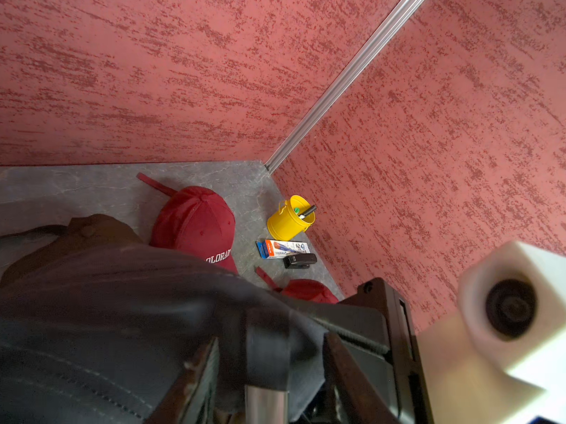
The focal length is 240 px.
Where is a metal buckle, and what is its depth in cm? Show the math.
Location: (267, 404)
Edge pixels: (245, 404), (288, 404)
Apparent size = 288 - 245 = 43 px
Real size ≈ 1.6 cm
Distance from the camera = focal length × real size / apparent size = 240 × 1.6 / 43 = 8.9 cm
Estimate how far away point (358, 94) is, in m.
0.731
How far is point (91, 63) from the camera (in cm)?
35.5
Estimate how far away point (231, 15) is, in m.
0.401
